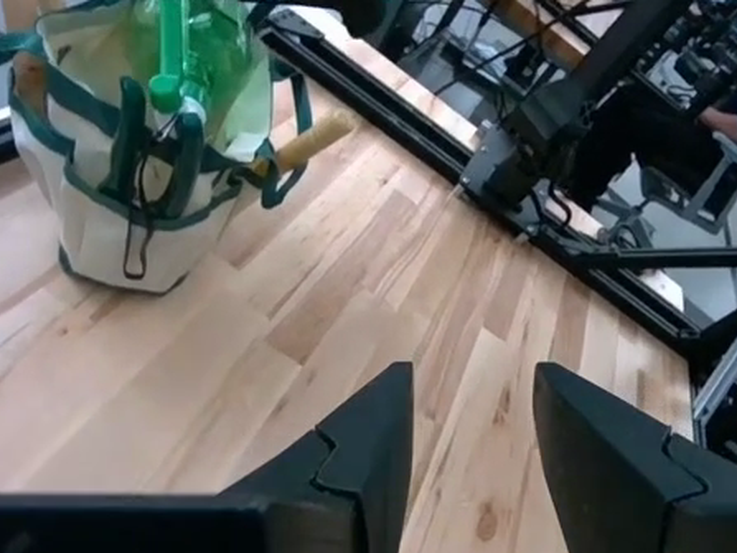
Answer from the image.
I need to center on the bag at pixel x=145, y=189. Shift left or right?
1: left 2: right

1

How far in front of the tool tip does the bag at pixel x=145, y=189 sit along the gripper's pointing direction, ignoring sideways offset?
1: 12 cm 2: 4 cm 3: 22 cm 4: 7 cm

3

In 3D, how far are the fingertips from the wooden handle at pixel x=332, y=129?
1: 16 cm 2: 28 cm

2

